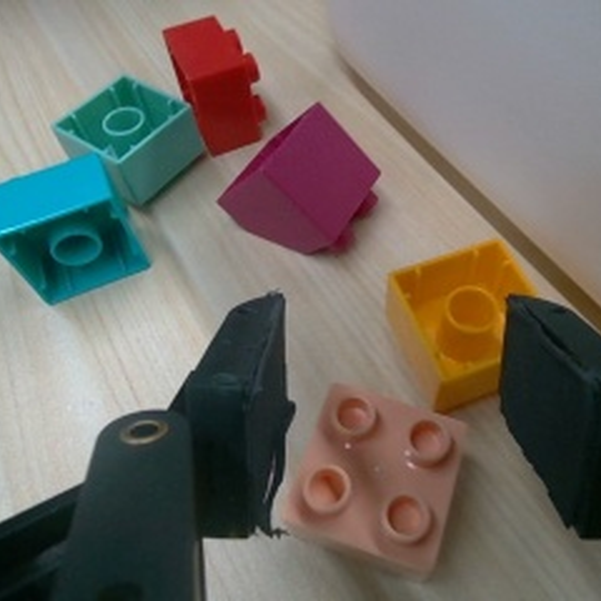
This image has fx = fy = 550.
Say the upturned yellow brick at column 459, row 321 is blown rightward. Does it drift toward the middle or the edge of the image?
the edge

Sorting by position in the frame with the highest in the image listed first, which of the upturned yellow brick at column 459, row 321 or the pale pink square brick at column 379, row 482 comes first?
the upturned yellow brick

